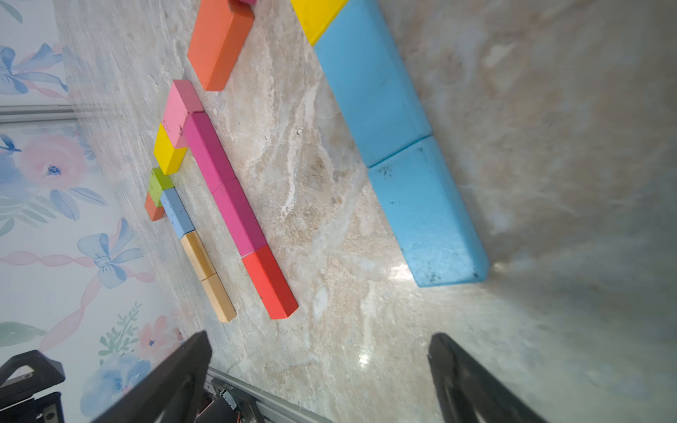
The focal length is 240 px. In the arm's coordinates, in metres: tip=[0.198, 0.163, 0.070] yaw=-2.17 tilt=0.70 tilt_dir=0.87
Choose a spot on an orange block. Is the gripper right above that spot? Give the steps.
Orange block: pixel (224, 22)
Where the gripper would land: (392, 272)
Gap right in the picture ≈ -0.114 m
Gap up in the picture ≈ 0.126 m
Picture right, in the arm's axes = (cos(yaw), sin(yaw)) = (cos(-2.17), sin(-2.17)) = (-0.564, -0.826)
Picture up, in the arm's axes = (-sin(yaw), cos(yaw)) = (0.826, -0.564)
Move = gap right · picture right + gap up · picture up = -0.114 · (-0.564, -0.826) + 0.126 · (0.826, -0.564) = (0.168, 0.023) m
Target = tip + move = (0.198, 0.163) + (0.168, 0.023) = (0.366, 0.186) m
Distance to move = √(0.168² + 0.023²) = 0.170 m
Lined up (within 0.02 m)? 0.170 ≥ 0.02, so no
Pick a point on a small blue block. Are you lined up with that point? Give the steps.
Small blue block: pixel (170, 200)
Where the gripper would land: (392, 272)
Gap right in the picture ≈ -0.297 m
Gap up in the picture ≈ -0.025 m, after correcting for the viewing angle (in raw pixels, the point is above the landing spot)
Picture right, in the arm's axes = (cos(yaw), sin(yaw)) = (cos(-2.17), sin(-2.17)) = (-0.564, -0.826)
Picture up, in the arm's axes = (-sin(yaw), cos(yaw)) = (0.826, -0.564)
Move = gap right · picture right + gap up · picture up = -0.297 · (-0.564, -0.826) + (-0.025) · (0.826, -0.564) = (0.147, 0.259) m
Target = tip + move = (0.198, 0.163) + (0.147, 0.259) = (0.345, 0.422) m
Distance to move = √(0.147² + 0.259²) = 0.298 m
Lined up (within 0.02 m)? 0.298 ≥ 0.02, so no
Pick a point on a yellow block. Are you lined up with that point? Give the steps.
Yellow block: pixel (168, 154)
Where the gripper would land: (392, 272)
Gap right in the picture ≈ -0.256 m
Gap up in the picture ≈ 0.036 m
Picture right, in the arm's axes = (cos(yaw), sin(yaw)) = (cos(-2.17), sin(-2.17)) = (-0.564, -0.826)
Picture up, in the arm's axes = (-sin(yaw), cos(yaw)) = (0.826, -0.564)
Move = gap right · picture right + gap up · picture up = -0.256 · (-0.564, -0.826) + 0.036 · (0.826, -0.564) = (0.174, 0.191) m
Target = tip + move = (0.198, 0.163) + (0.174, 0.191) = (0.372, 0.354) m
Distance to move = √(0.174² + 0.191²) = 0.258 m
Lined up (within 0.02 m)? 0.258 ≥ 0.02, so no
